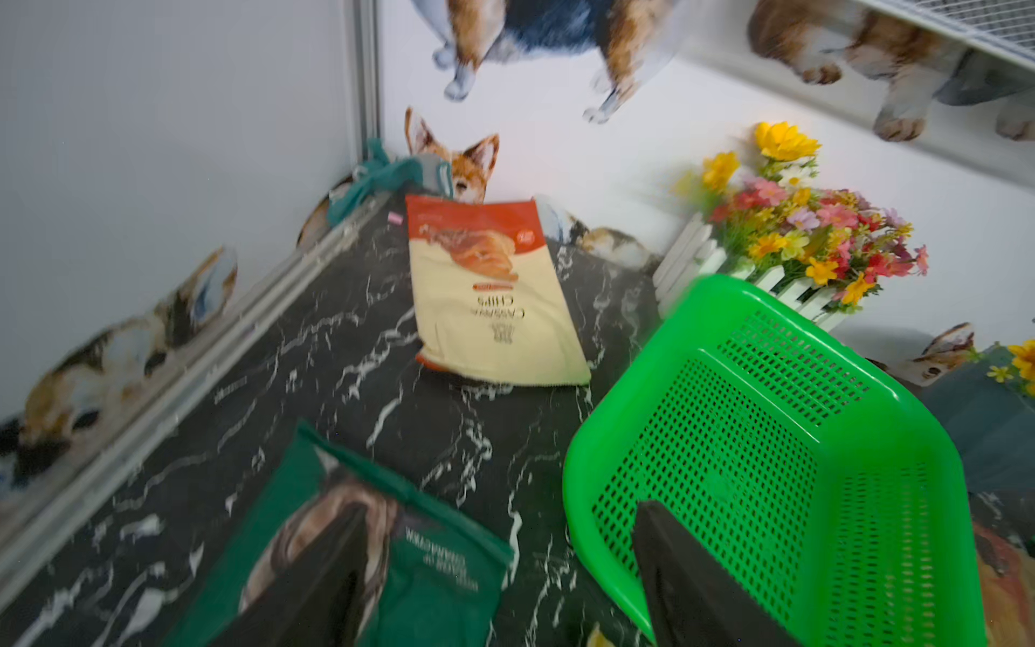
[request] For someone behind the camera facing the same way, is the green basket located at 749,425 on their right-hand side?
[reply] Yes
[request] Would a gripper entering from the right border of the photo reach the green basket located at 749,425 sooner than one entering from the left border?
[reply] Yes
